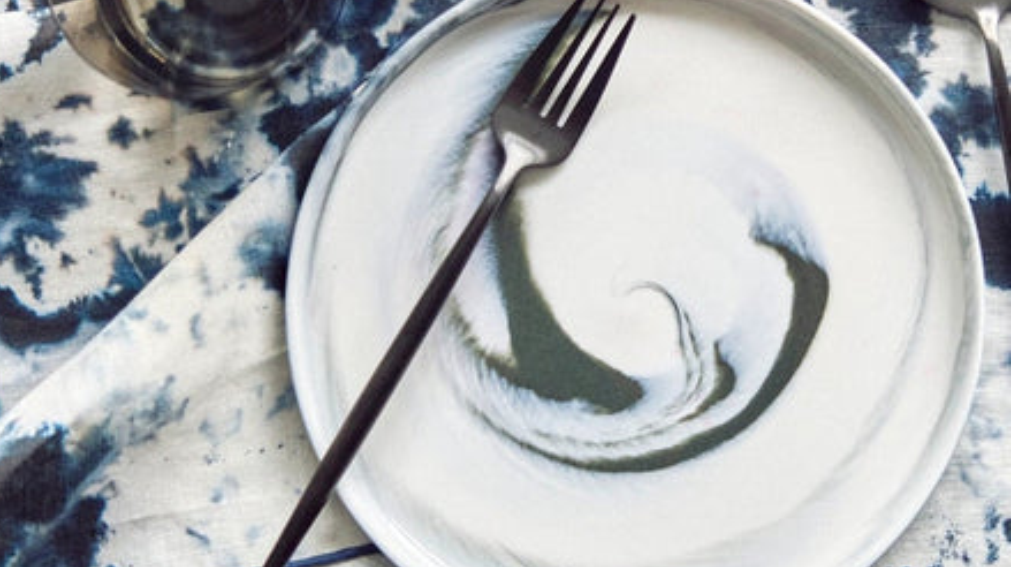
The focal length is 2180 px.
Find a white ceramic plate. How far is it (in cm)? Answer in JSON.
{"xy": [648, 321], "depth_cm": 64.9}
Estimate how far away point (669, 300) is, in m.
0.649
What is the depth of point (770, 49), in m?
0.647
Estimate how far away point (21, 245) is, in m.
0.661
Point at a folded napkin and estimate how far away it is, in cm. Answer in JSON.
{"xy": [153, 351], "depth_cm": 64.5}
